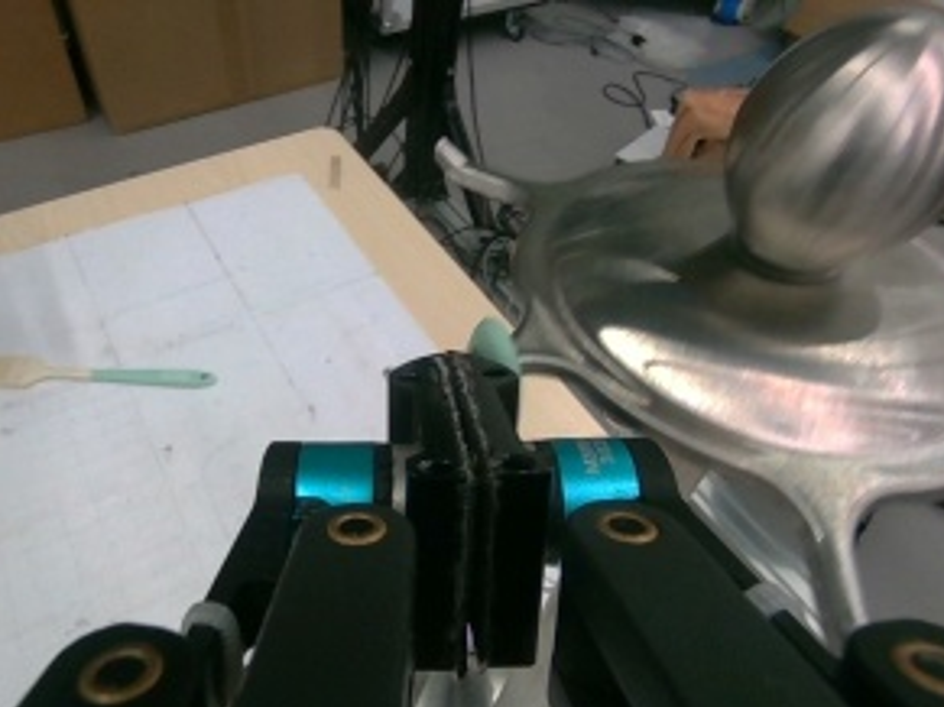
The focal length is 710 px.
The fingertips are 37.9 centimetres off the table.
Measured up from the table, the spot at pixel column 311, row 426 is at 0.0 centimetres.
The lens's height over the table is 47.0 centimetres.
